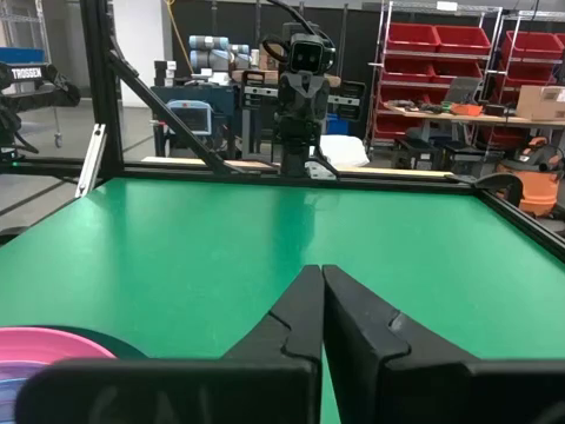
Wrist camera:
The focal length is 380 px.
### Looking at this photo, what's the depth of the spot at pixel (60, 39)?
443 cm.

### For this image, is the camera closer to the spot at pixel (371, 320) or not, when compared with the spot at pixel (519, 118)? Reply YES or NO.
YES

### From this vantage point, how far off is the spot at pixel (471, 184)?
76 cm or so.

### Depth ordering question: the spot at pixel (404, 136) in front of the spot at pixel (1, 44) relative to the camera? Reply YES or NO.
YES

